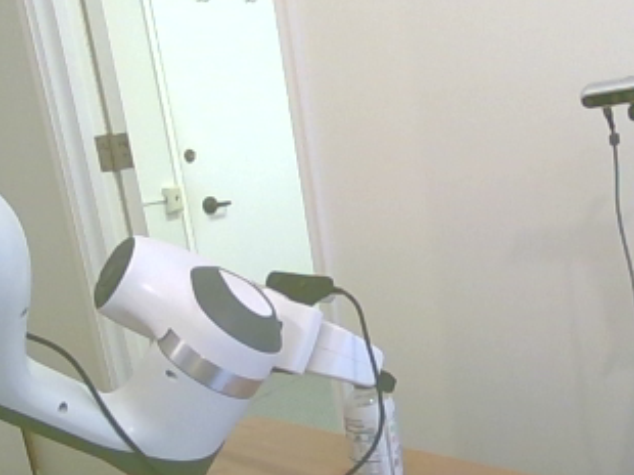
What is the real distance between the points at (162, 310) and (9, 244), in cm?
16.5
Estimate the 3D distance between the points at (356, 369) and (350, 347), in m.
0.02
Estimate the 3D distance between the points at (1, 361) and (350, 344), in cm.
31.8
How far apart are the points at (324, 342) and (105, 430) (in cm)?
21.5
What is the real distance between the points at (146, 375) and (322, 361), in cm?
16.6
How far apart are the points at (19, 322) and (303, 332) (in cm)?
26.6
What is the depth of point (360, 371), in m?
0.77
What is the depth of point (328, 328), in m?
0.76
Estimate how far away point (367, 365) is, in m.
0.77
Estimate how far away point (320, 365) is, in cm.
75.0
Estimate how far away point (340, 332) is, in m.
0.76
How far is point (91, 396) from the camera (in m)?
0.64
